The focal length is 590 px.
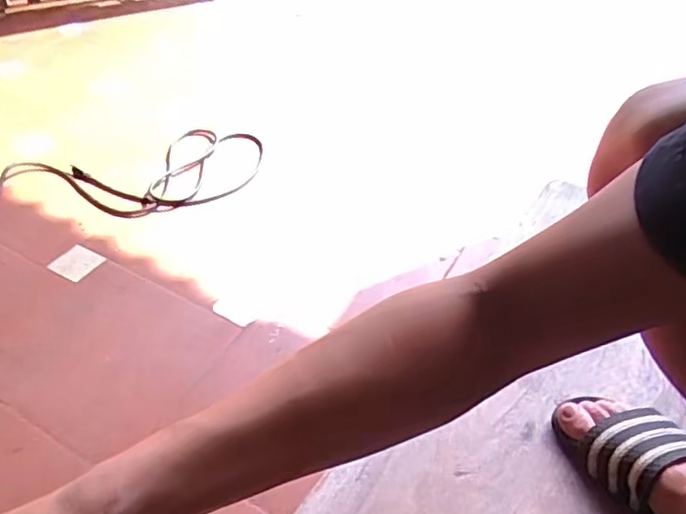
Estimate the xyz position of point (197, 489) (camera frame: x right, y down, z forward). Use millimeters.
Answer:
(-72, 115, 286)

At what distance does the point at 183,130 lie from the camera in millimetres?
1355

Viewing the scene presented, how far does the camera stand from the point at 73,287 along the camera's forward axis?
0.972 metres

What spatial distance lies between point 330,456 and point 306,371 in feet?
0.169

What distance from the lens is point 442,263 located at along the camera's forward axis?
1.095 meters

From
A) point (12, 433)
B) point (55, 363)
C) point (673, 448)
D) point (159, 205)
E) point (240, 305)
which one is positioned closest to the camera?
point (673, 448)

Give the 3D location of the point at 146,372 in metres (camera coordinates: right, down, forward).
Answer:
(-0.288, 0.169, 0.839)

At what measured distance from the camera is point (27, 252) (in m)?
1.017

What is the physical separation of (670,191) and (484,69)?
0.626 meters

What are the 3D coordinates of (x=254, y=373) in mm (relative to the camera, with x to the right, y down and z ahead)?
(-135, 177, 883)

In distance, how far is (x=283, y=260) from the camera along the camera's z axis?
1.373 metres

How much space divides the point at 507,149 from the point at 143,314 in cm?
67.1

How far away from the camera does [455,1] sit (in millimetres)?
698

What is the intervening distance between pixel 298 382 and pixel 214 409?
46 millimetres

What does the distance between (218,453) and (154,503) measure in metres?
0.037

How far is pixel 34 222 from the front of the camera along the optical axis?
1.064 metres

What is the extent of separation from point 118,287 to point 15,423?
0.936 feet

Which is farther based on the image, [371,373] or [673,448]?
[673,448]

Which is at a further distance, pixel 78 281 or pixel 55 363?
pixel 78 281

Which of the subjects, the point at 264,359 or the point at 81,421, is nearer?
the point at 81,421

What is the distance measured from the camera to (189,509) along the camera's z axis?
0.936 feet

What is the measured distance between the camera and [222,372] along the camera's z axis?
866 millimetres

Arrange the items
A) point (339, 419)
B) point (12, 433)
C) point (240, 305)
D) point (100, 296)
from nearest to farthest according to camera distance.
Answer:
1. point (339, 419)
2. point (12, 433)
3. point (100, 296)
4. point (240, 305)
